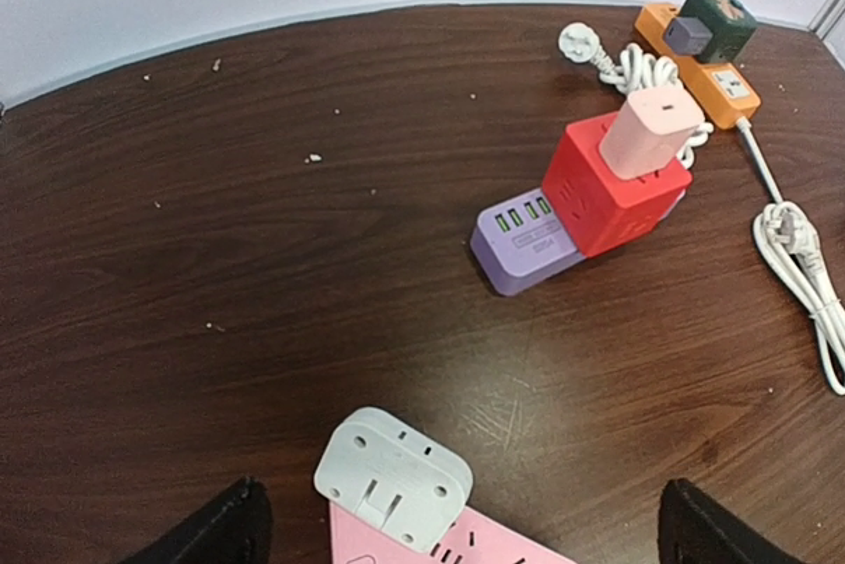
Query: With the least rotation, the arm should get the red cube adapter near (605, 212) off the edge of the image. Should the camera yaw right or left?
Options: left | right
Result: left
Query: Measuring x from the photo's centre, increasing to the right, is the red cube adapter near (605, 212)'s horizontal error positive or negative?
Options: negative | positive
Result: positive
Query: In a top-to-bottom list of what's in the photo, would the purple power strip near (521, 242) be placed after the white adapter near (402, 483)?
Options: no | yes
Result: no
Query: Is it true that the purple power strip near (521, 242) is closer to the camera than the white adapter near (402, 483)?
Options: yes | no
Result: no
